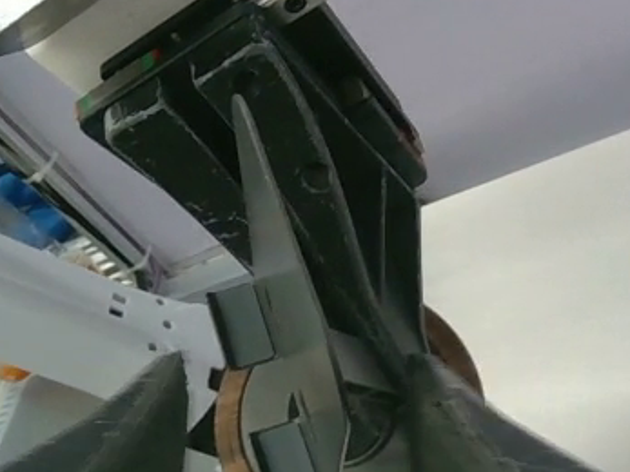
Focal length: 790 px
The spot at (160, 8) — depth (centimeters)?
Approx. 20.4 centimeters.

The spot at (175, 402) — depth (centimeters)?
Approx. 12.9 centimeters.

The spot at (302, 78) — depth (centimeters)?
Approx. 21.4 centimeters.

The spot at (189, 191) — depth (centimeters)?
Approx. 22.0 centimeters.

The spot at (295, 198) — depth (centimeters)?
Approx. 21.4 centimeters.

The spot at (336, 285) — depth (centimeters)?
Approx. 21.9 centimeters.

